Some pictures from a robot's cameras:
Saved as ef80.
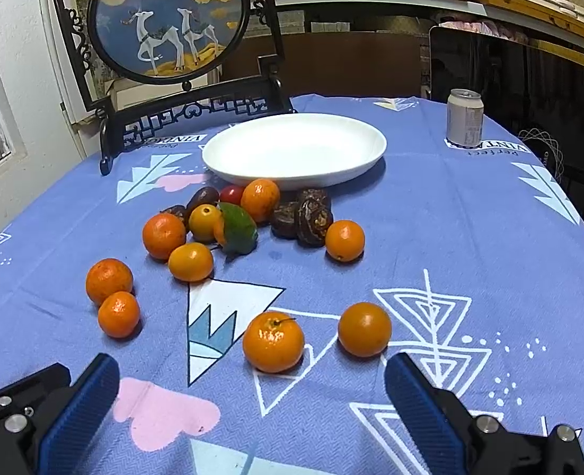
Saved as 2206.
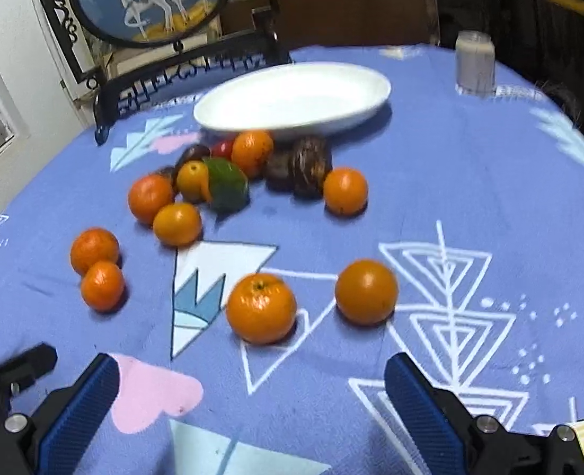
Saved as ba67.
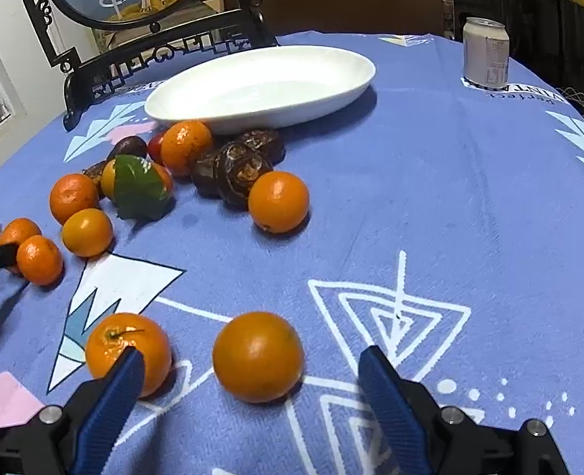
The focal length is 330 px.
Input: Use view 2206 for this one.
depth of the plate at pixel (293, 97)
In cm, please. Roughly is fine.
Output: 45 cm
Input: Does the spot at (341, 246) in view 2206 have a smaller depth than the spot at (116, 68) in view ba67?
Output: yes
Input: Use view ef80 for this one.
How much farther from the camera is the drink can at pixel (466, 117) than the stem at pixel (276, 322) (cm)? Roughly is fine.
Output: 25 cm
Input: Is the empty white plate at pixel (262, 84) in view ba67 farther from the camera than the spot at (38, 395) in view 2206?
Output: yes
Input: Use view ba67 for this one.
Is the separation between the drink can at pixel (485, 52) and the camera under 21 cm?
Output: no
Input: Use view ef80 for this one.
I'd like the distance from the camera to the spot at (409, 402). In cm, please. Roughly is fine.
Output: 9 cm
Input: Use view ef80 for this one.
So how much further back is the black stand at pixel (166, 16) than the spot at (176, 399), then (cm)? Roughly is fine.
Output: 28 cm
